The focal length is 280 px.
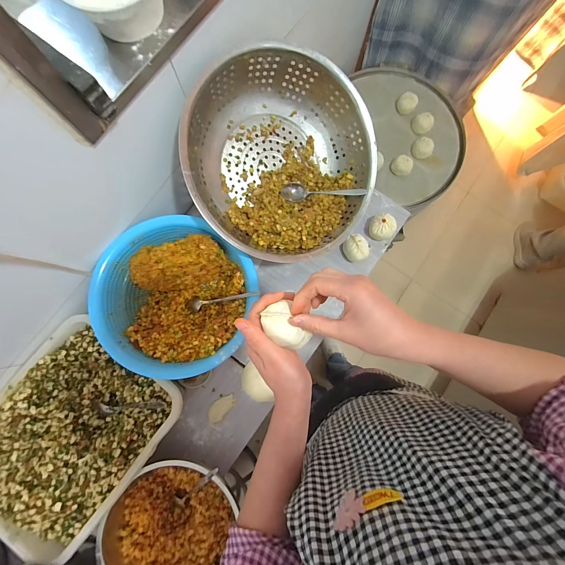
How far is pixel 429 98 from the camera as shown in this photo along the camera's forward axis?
1.074 meters

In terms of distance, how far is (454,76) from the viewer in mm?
1069

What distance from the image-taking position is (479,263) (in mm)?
1546

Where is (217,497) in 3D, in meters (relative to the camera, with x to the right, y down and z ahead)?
(-0.134, 0.448, 0.586)

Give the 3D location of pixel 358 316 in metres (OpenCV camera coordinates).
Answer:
(0.076, 0.034, 0.280)

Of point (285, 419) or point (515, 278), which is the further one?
point (515, 278)

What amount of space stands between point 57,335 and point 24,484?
0.885ft

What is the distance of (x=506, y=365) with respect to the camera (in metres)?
0.311

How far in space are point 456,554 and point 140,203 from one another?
2.290 feet

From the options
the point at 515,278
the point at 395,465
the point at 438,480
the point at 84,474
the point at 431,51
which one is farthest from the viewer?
the point at 515,278

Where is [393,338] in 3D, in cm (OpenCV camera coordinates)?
(11.1, 5.5, 28.0)

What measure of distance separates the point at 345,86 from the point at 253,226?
1.102 ft

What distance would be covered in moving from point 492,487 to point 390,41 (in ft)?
4.529

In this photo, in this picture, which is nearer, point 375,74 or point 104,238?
point 104,238

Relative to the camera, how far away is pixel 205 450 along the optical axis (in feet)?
2.120

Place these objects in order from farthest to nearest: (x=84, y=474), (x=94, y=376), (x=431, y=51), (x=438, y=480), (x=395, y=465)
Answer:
(x=431, y=51), (x=94, y=376), (x=84, y=474), (x=395, y=465), (x=438, y=480)

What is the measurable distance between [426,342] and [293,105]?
23.19 inches

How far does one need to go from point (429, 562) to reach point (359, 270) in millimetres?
592

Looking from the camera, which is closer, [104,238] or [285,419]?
[285,419]

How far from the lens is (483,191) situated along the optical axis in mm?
1579

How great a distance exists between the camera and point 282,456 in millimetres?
342

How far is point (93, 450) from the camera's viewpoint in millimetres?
526

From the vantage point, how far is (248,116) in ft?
2.026
